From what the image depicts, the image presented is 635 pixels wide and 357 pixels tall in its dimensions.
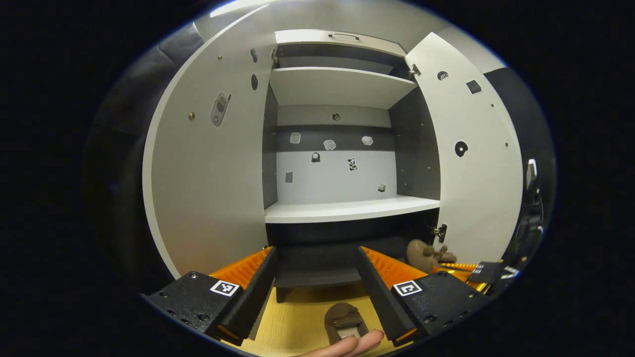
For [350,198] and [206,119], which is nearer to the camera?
[206,119]

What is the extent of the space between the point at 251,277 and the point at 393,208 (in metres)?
0.345

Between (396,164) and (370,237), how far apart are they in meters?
0.356

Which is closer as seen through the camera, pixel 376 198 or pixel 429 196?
pixel 429 196

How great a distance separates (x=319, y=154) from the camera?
593mm

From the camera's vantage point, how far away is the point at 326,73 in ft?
1.227

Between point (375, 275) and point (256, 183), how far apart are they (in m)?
0.253

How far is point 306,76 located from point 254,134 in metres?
0.311

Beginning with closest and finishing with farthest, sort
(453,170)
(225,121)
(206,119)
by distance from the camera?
(206,119) → (225,121) → (453,170)

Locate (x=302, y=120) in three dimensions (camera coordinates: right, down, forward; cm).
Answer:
(-5.6, -27.4, 58.3)

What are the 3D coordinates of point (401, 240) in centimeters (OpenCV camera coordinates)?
(32.0, 25.4, 50.2)

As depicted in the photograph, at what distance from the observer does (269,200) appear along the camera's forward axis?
1.540 feet

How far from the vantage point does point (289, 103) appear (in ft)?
1.861

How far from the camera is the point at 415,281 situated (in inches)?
2.46

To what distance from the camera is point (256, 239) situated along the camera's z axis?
0.248m

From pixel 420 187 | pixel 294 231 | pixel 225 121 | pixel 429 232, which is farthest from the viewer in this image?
pixel 294 231

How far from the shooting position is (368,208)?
0.373m

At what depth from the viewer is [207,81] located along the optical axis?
3.76 inches

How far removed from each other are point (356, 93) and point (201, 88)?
0.548 meters

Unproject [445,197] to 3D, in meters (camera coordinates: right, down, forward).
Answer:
(0.339, 0.047, 0.314)

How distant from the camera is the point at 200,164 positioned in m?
0.114

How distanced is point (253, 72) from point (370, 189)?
58.4 centimetres
